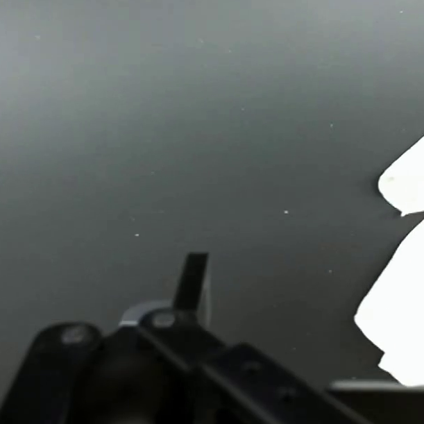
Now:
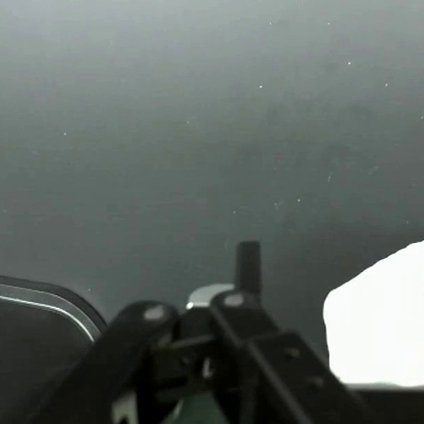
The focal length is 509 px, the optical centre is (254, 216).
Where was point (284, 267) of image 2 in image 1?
out of view
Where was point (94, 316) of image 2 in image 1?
out of view
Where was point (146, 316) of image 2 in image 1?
on the gripper
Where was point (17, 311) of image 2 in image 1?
out of view
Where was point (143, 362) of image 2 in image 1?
on the gripper
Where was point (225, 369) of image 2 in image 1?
on the gripper
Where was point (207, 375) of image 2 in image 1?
on the gripper
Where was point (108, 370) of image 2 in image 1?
on the gripper
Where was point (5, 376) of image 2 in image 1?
out of view
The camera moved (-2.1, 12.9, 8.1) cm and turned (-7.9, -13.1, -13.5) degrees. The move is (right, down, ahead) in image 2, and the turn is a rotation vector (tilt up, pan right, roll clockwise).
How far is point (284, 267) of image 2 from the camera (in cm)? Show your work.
In image 1: out of view, so can't triangulate
Depth by eye ≈ 40.6 cm
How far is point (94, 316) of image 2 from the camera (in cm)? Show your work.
In image 1: out of view, so can't triangulate
Depth by eye ≈ 47.9 cm
